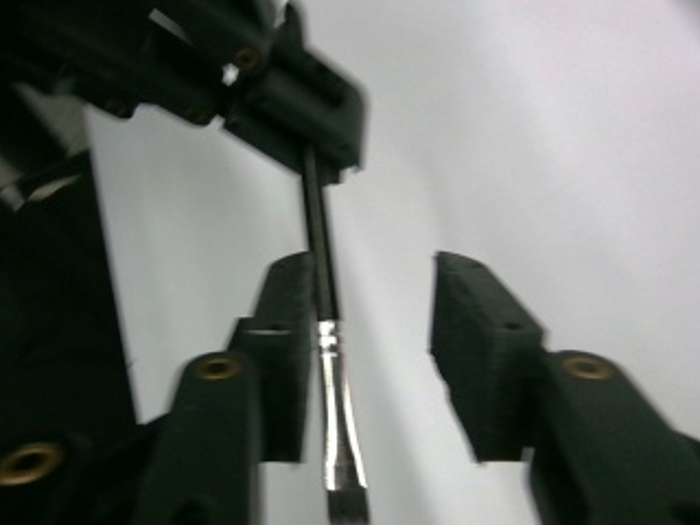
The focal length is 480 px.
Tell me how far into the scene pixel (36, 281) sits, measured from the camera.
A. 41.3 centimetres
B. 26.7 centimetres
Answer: B. 26.7 centimetres
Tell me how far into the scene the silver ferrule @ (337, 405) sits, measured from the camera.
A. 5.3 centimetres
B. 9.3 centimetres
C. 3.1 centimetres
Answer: B. 9.3 centimetres
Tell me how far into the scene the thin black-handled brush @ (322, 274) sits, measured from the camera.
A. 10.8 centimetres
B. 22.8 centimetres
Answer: A. 10.8 centimetres
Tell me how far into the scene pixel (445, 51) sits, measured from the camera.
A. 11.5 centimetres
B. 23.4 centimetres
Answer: B. 23.4 centimetres
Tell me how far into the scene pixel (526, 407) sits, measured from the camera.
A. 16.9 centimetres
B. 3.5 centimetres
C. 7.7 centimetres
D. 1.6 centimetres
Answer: C. 7.7 centimetres
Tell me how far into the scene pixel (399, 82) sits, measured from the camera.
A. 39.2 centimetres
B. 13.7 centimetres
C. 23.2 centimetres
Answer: C. 23.2 centimetres
